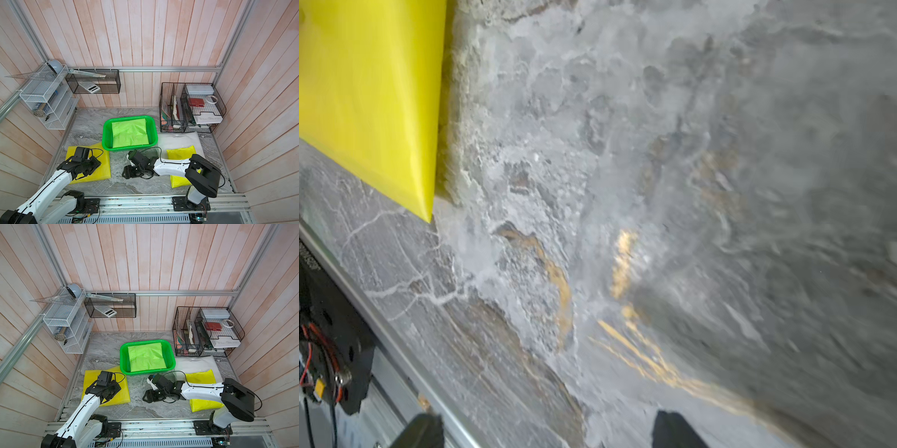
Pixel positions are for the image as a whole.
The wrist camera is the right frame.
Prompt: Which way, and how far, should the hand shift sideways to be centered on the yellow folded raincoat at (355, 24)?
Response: Left: 3.5 inches

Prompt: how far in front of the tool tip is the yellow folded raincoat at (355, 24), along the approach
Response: 4.8 inches

